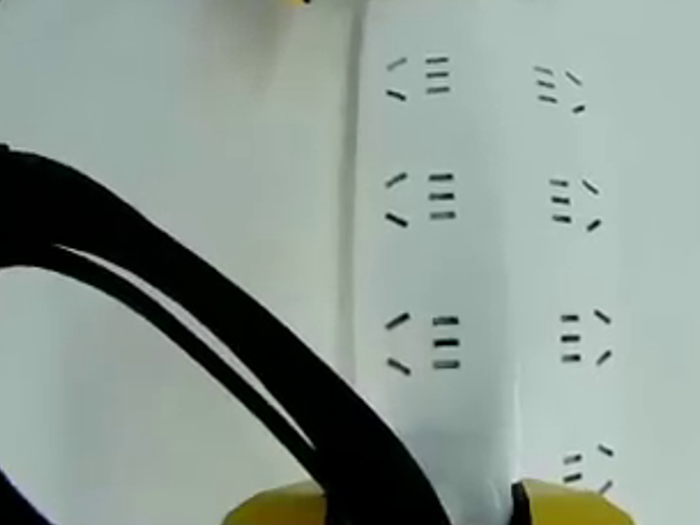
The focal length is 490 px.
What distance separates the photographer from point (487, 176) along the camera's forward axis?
16.2 cm

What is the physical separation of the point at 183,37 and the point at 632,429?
0.257 meters

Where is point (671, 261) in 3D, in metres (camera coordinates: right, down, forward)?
(0.135, -0.001, 0.175)

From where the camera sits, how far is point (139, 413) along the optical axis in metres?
0.172

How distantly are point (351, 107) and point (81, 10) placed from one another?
0.165 metres

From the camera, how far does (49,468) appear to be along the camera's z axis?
6.60 inches

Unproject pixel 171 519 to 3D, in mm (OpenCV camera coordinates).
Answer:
(-74, 98, 164)

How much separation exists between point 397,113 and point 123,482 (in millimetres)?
177

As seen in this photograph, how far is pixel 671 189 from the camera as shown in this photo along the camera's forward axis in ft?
0.598

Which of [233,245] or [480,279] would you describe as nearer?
[480,279]

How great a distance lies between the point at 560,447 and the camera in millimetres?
142

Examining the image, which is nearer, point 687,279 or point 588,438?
point 588,438

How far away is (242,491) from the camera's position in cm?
16.6

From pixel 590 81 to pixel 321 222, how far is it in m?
0.132

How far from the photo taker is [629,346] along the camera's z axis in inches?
6.59

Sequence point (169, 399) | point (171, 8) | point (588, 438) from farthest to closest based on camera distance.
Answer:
point (171, 8) → point (169, 399) → point (588, 438)

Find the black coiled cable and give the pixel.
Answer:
(93,484)

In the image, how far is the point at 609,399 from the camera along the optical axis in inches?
5.88
